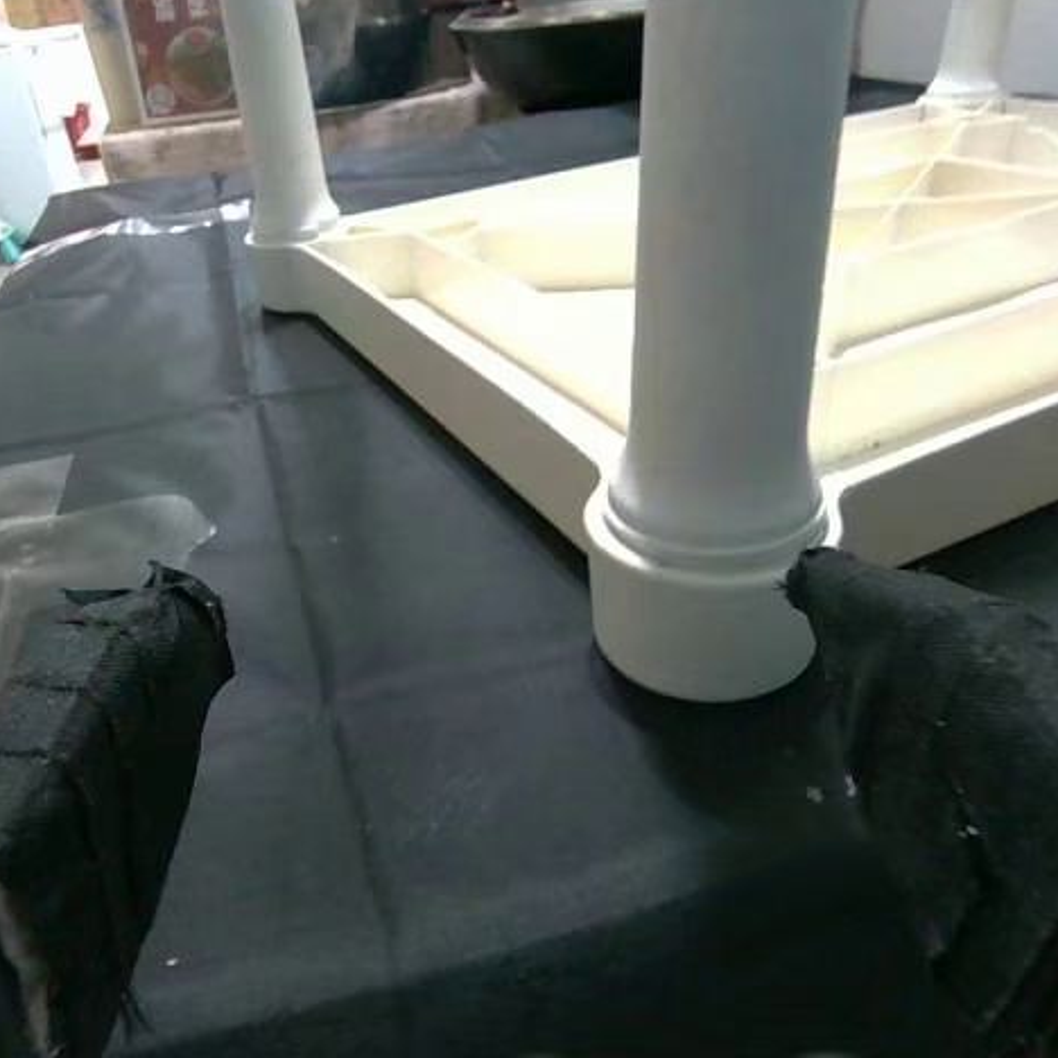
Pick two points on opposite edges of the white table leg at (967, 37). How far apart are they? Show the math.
Actual span ≈ 3.6 cm
Opposite edges: (946, 34), (1006, 43)
Apparent span = √((1006 − 946)² + (43 − 34)²) = 61 px
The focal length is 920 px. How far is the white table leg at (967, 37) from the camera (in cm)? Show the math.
Depth = focal length × actual span / apparent span = 920 × 3.6 / 61 = 54.3 cm
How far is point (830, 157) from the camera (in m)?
0.16
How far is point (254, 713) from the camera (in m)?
0.22
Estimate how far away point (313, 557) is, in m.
0.28
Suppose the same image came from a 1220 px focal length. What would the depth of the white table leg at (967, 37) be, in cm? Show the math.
Depth = focal length × actual span / apparent span = 1220 × 3.6 / 61 = 72.0 cm
